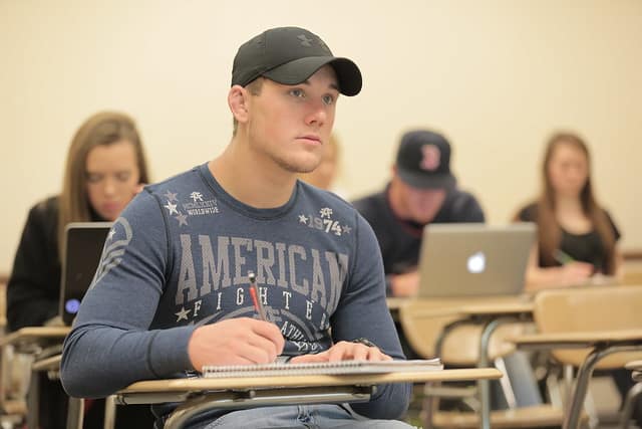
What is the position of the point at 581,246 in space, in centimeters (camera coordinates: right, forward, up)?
(126, 514, -15)

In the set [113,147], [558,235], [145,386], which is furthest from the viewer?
[558,235]

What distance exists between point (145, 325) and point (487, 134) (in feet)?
14.7

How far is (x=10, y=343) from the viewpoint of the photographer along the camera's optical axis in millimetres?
2814

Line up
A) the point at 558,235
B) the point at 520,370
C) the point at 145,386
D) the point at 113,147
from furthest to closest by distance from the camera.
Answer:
the point at 558,235, the point at 520,370, the point at 113,147, the point at 145,386

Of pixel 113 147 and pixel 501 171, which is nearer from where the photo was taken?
pixel 113 147

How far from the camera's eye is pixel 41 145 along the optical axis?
5.26m

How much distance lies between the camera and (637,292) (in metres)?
3.41

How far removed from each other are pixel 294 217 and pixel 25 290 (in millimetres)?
1348

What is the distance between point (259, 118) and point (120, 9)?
3.47ft

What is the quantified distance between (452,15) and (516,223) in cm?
118

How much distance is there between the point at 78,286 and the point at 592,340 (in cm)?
123

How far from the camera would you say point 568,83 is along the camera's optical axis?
6.09 metres

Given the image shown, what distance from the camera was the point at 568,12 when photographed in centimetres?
602

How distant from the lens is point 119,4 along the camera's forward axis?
2.80 meters

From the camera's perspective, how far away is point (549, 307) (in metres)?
3.20

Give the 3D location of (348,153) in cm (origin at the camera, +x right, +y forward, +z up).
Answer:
(15, 576, 33)

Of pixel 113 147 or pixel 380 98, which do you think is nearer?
pixel 113 147

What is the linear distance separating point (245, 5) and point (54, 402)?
48.9 inches

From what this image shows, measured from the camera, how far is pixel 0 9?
3877 mm

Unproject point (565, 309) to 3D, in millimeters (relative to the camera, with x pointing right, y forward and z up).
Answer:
(739, 3221, -288)

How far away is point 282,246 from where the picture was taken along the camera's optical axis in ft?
6.40

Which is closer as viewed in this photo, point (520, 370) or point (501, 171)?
point (520, 370)
